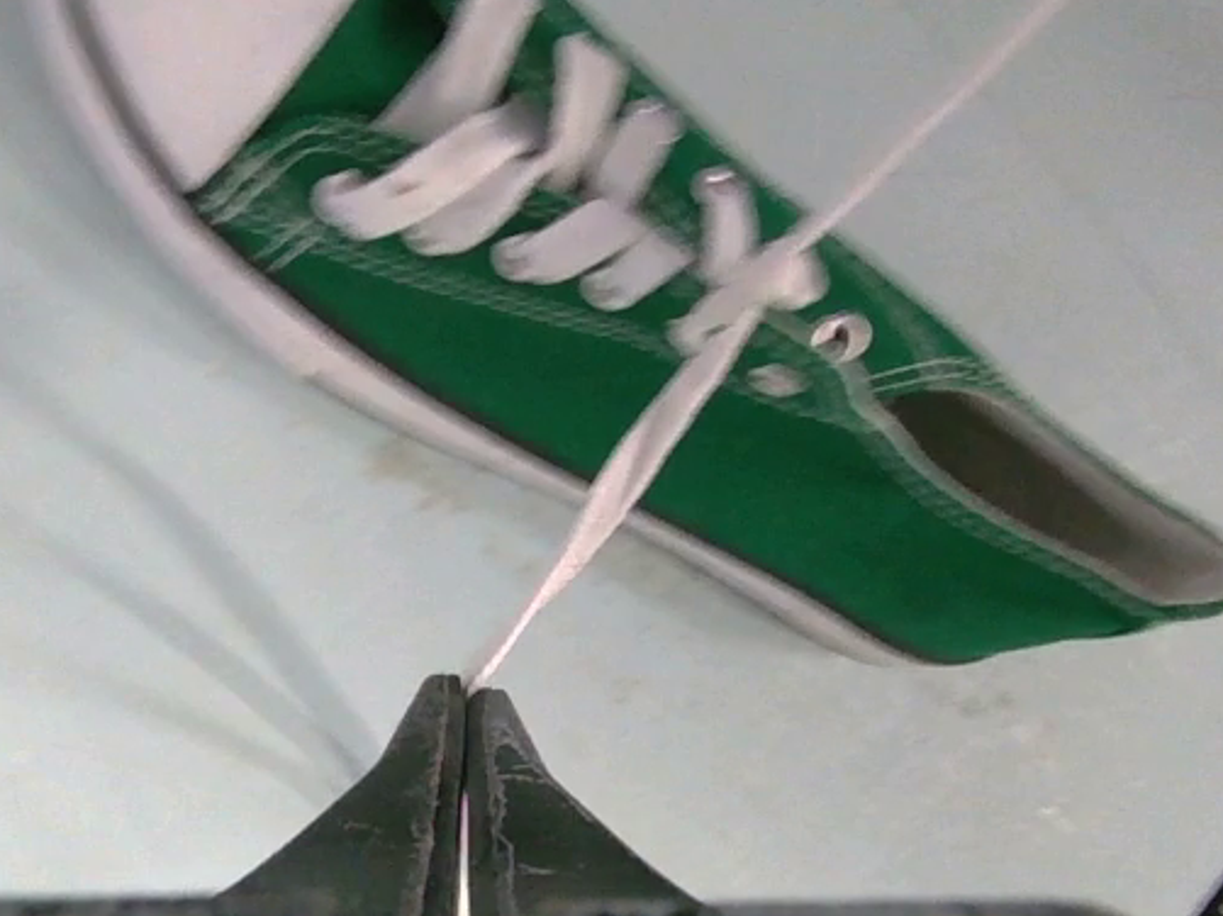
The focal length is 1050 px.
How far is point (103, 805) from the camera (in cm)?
22.8
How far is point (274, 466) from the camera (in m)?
0.230
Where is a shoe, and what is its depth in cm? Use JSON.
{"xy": [408, 164], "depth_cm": 17.7}
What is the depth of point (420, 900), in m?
0.076
